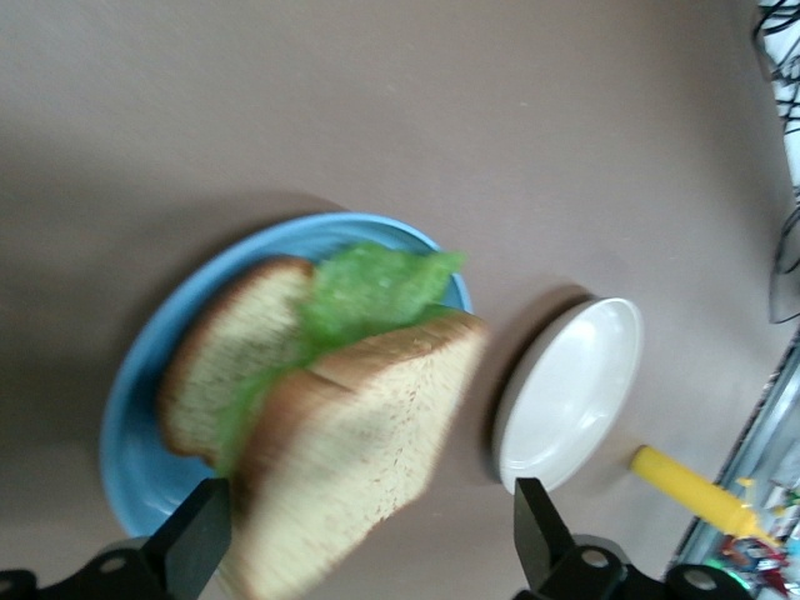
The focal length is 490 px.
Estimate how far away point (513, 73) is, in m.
0.278
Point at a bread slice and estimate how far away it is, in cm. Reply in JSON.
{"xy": [245, 331], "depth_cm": 20.9}
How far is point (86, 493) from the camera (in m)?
0.212
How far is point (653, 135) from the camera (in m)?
0.397
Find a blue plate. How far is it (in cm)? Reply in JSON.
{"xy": [148, 480], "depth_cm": 21.3}
